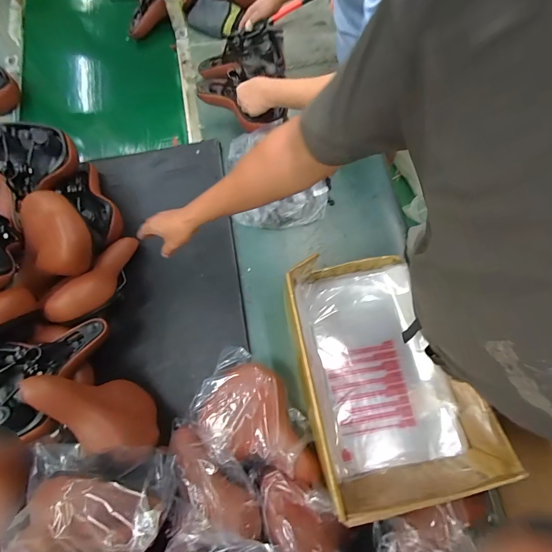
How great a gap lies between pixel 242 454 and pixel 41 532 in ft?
1.000

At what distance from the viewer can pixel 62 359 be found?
620mm

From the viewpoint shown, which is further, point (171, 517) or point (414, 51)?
point (171, 517)

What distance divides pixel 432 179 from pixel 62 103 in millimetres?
1413

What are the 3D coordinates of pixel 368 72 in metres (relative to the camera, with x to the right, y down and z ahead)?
(0.086, -0.188, 0.299)

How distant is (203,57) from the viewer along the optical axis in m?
1.017

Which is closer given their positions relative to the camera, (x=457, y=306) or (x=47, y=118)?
(x=457, y=306)

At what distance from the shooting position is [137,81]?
46.90 inches

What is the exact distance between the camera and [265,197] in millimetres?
534

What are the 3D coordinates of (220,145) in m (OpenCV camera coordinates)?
(-0.154, -0.365, 0.898)

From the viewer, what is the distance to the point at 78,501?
17.72 inches

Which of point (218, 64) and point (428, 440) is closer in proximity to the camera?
point (428, 440)

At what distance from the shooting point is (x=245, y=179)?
526 mm

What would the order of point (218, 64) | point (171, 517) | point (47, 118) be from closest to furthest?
point (171, 517)
point (218, 64)
point (47, 118)

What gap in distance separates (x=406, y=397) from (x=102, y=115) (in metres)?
1.463

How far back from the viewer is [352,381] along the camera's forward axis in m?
0.691

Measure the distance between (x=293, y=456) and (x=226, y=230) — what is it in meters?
0.523

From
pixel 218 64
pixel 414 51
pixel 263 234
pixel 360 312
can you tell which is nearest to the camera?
pixel 414 51

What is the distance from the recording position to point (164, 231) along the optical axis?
634 millimetres

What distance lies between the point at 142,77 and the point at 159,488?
1.295 meters

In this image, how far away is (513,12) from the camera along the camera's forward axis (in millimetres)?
190

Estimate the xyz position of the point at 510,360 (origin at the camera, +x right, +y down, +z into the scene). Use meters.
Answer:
(0.199, 0.072, 0.273)

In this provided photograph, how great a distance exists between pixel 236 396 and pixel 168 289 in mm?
323
